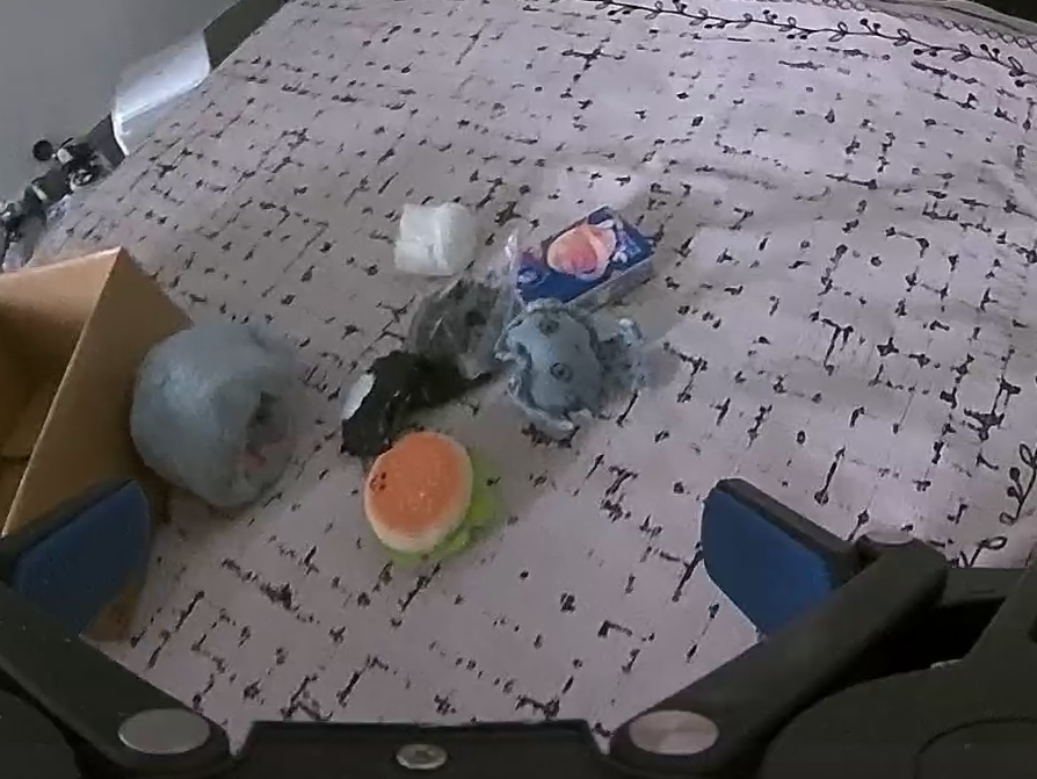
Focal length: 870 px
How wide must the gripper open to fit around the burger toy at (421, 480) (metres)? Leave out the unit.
0.054
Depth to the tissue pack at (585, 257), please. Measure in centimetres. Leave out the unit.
43.9
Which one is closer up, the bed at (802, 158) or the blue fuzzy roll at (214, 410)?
blue fuzzy roll
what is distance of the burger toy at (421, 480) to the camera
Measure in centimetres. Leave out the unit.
36.6
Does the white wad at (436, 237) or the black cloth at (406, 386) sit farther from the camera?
white wad
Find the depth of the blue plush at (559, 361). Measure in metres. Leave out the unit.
0.385
